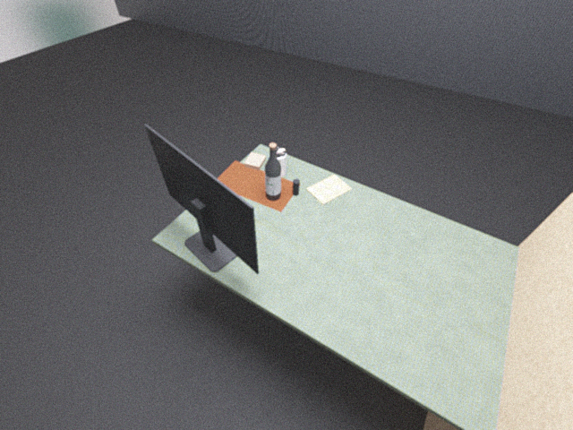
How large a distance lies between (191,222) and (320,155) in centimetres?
171.5

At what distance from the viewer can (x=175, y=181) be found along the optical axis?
1.197 metres

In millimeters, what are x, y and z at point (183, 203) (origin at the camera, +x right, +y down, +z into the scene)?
(-430, -47, 1285)

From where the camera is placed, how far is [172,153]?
1.050 metres

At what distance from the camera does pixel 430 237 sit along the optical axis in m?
1.381

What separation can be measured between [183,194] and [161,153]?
175mm

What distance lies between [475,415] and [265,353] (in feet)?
3.352

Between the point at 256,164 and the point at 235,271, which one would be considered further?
the point at 256,164

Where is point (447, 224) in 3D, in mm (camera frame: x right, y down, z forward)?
(747, 44, 1436)

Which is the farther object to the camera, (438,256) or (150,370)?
(150,370)

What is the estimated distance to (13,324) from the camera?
1.744 meters

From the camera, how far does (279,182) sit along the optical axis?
143.5 cm

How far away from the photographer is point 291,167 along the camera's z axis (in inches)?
66.10

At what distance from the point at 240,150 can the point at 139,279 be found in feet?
4.709

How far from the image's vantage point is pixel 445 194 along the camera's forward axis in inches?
99.65

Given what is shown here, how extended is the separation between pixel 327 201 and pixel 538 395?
0.989m

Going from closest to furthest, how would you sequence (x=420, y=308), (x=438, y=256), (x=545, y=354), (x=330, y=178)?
1. (x=545, y=354)
2. (x=420, y=308)
3. (x=438, y=256)
4. (x=330, y=178)

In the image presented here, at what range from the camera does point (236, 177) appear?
1610 millimetres

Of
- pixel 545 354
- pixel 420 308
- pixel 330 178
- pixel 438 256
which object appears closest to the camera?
pixel 545 354

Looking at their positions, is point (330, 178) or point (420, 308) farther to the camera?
point (330, 178)

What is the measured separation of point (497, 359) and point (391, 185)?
1.716 meters

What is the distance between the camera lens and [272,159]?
1342 mm

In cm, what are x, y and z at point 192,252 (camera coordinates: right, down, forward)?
(-39.4, 15.5, 128.8)
